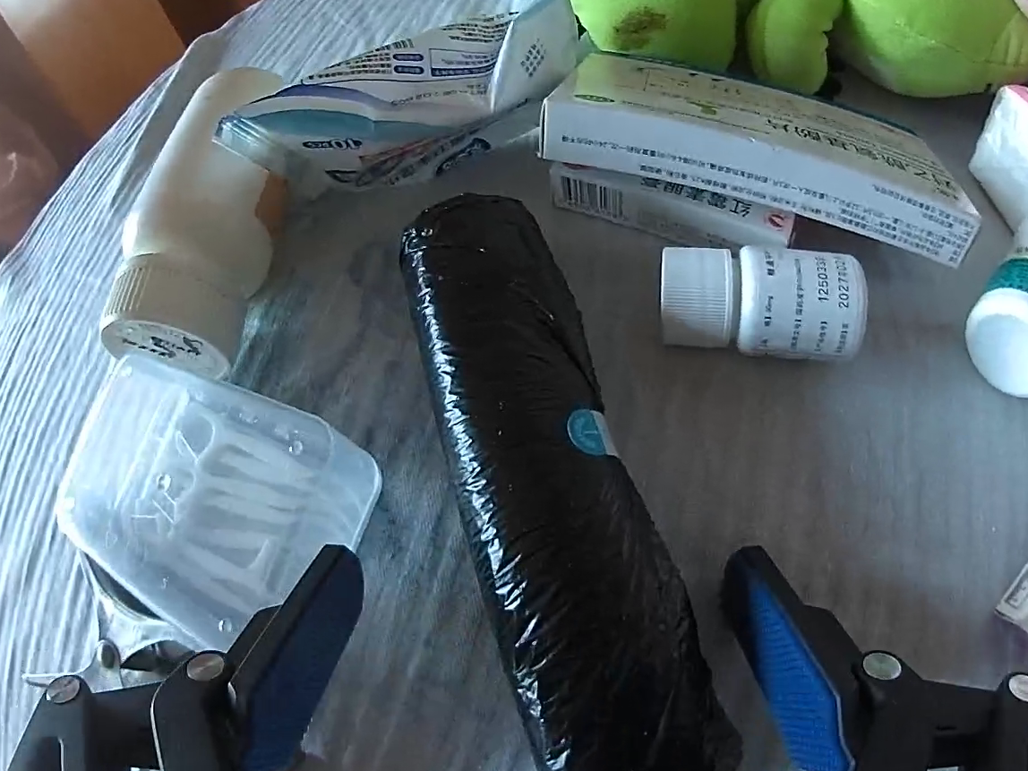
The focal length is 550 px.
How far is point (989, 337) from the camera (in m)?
0.118
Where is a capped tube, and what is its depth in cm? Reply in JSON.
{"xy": [196, 238], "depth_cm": 12.6}
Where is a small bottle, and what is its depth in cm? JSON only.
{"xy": [765, 305], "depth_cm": 11.9}
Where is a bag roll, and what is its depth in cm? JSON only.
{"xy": [563, 507], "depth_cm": 9.4}
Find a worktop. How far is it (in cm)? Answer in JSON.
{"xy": [868, 471], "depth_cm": 12.3}
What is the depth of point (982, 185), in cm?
15.4
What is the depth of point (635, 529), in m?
0.094
